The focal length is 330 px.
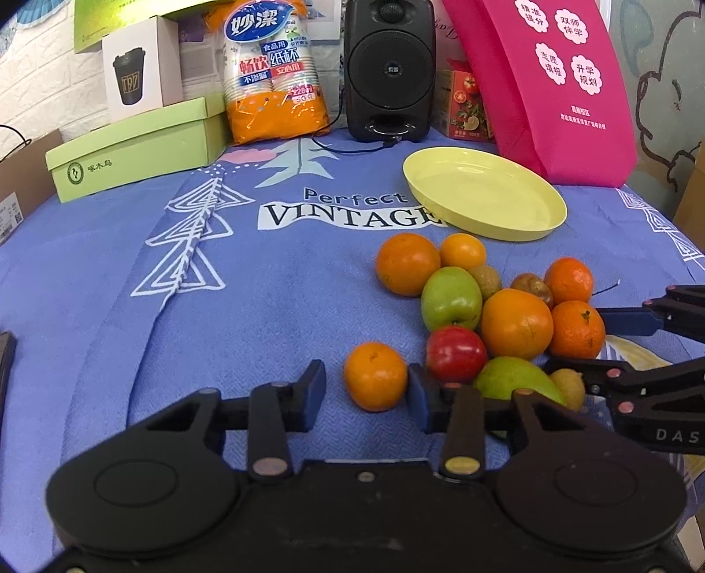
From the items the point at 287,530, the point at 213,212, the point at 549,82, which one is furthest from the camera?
the point at 549,82

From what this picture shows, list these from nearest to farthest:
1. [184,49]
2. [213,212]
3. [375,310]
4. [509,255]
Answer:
[375,310] → [509,255] → [213,212] → [184,49]

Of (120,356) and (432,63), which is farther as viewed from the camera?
(432,63)

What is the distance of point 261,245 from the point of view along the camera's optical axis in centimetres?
24.9

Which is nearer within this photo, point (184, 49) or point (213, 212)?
point (213, 212)

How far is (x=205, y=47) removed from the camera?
1.253 ft

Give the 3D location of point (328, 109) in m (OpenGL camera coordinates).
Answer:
(-0.061, 0.312, -0.505)

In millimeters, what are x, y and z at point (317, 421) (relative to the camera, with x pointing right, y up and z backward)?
(-22, -62, -149)

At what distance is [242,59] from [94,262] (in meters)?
0.334

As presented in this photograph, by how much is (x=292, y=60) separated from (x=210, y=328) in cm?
40.1

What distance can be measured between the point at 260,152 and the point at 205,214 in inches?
6.60

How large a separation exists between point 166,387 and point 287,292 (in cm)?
9.9

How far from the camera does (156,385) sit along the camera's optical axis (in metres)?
0.151

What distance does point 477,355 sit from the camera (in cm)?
15.4

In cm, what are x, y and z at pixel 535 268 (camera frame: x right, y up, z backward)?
(14.2, 1.9, -24.7)

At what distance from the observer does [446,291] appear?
0.181m

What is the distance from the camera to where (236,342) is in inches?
7.08

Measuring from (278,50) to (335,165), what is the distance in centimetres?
21.6

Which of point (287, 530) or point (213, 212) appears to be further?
point (213, 212)

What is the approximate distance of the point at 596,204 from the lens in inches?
13.87

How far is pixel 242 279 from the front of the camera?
22.0 centimetres

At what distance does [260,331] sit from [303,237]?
0.097m

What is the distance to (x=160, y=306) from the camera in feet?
0.642
